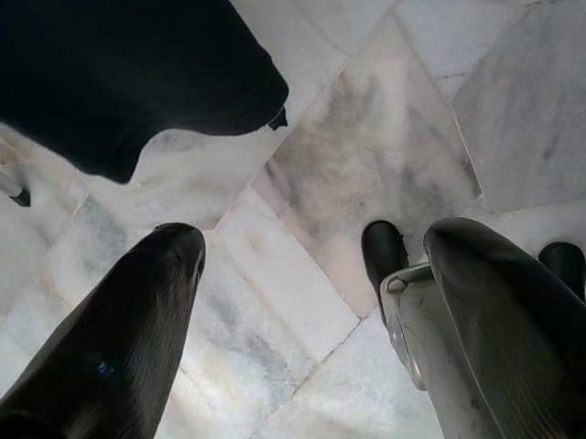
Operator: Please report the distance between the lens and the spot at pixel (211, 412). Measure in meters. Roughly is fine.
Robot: About 0.70 m
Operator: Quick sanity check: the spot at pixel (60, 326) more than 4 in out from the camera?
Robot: No
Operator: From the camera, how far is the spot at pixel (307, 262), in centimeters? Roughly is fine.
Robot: About 65 cm
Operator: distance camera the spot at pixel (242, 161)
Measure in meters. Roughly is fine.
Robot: About 0.66 m
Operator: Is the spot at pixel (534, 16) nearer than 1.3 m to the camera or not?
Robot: Yes
